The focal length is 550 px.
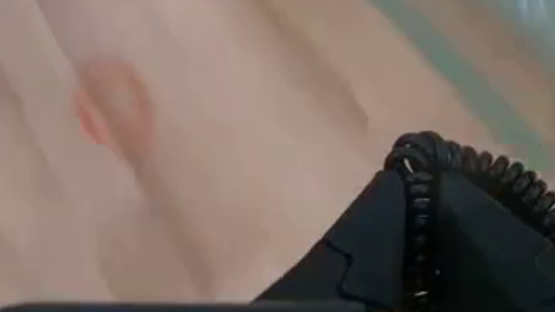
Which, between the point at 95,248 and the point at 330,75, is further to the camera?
the point at 95,248

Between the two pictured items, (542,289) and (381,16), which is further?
(381,16)

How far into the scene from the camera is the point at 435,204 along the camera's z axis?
0.323ft

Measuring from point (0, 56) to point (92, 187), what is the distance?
0.143 metres

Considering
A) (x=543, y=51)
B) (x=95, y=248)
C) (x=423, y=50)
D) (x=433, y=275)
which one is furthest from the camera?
(x=95, y=248)

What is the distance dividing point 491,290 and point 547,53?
0.849 ft

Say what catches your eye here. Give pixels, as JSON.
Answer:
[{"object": "black coiled band", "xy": [528, 189]}]

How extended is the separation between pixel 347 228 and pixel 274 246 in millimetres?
244

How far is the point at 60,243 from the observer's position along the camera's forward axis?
1.237 feet

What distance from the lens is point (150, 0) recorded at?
1.317 feet

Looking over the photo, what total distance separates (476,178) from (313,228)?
208 millimetres

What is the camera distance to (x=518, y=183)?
0.112m

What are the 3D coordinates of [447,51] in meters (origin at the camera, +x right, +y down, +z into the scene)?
(0.099, -0.061, 0.306)

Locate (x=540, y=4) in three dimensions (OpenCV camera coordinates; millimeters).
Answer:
(151, -87, 290)

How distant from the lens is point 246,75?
35.5 centimetres

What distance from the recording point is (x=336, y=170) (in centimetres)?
31.6

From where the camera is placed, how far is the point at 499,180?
0.112 m

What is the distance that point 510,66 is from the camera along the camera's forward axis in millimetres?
290
